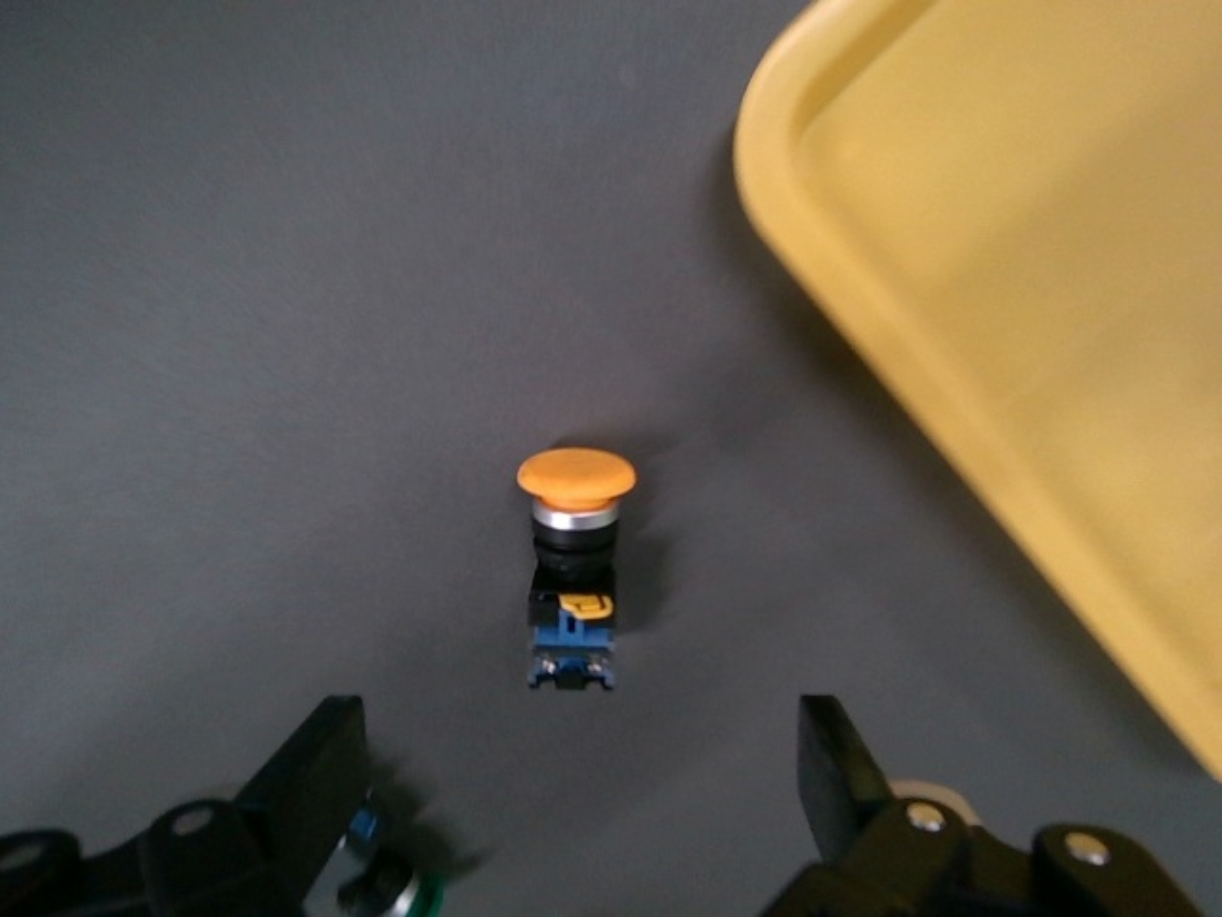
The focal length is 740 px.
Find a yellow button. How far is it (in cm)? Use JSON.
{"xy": [569, 478], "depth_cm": 24.1}
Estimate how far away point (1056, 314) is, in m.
0.247
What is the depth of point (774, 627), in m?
0.287
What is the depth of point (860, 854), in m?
0.095
